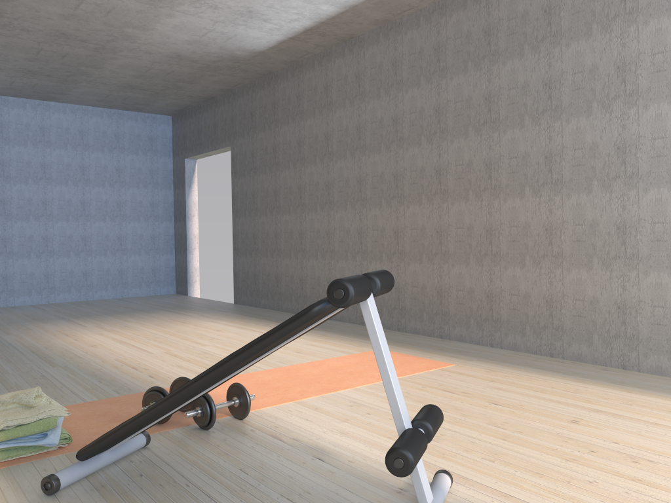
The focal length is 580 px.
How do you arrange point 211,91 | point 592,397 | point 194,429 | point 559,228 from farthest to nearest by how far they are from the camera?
point 211,91
point 559,228
point 592,397
point 194,429

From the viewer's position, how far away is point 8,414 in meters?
2.35

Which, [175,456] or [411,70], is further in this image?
[411,70]

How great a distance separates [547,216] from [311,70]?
3.19 m

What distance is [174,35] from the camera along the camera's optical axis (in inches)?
214

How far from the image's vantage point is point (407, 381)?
3.43 meters

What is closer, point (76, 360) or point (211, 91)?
point (76, 360)

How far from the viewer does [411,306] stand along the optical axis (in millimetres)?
5071

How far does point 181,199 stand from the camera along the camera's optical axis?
348 inches

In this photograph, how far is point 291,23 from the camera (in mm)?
5188

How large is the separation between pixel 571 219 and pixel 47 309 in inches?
247

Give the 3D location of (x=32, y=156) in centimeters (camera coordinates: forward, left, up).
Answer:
(782, 408, 127)

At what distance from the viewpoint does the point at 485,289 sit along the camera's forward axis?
4.45 meters

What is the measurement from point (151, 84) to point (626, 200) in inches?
223

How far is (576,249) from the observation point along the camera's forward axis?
152 inches

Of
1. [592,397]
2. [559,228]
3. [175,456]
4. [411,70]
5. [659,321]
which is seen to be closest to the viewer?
[175,456]

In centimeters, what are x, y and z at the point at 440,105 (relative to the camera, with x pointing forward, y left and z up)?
(475, -86, 120)

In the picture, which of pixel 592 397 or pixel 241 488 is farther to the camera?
pixel 592 397

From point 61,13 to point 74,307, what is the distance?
3.89 metres

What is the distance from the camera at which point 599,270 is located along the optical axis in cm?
374

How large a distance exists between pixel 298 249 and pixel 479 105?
2.71 metres

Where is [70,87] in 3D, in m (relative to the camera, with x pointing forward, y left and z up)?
(7.23, 3.30, 2.04)

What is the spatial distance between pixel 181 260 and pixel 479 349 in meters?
5.74
